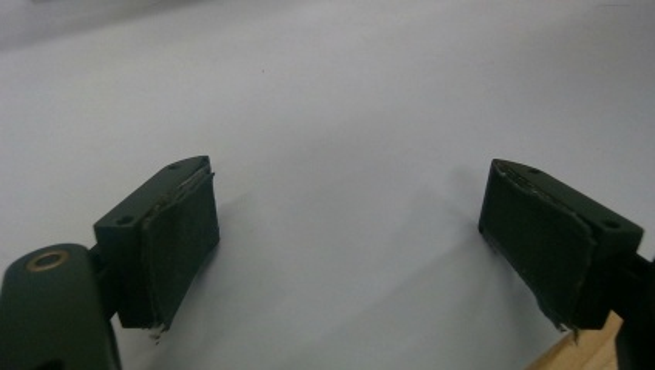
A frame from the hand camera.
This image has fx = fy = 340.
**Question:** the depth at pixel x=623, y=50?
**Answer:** approx. 162 mm

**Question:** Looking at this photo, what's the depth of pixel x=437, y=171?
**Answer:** approx. 118 mm

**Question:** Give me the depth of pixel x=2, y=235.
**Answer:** approx. 100 mm

